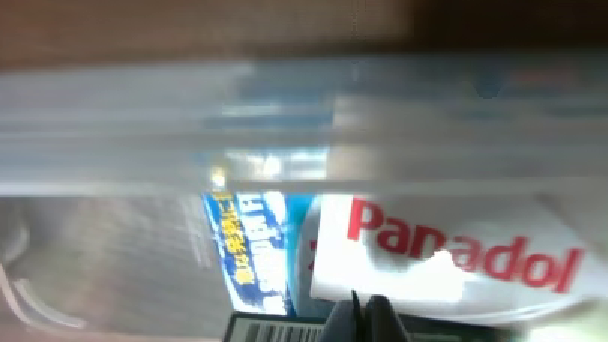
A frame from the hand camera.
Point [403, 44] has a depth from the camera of 14 cm.
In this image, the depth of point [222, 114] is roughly 16 cm.
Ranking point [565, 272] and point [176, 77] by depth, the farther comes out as point [176, 77].
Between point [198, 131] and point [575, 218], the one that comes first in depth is point [575, 218].
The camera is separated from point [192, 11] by 15 cm.
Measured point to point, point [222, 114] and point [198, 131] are 1 cm apart.
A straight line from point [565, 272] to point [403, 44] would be 8 cm long.
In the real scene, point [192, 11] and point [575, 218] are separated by 12 cm, point to point.
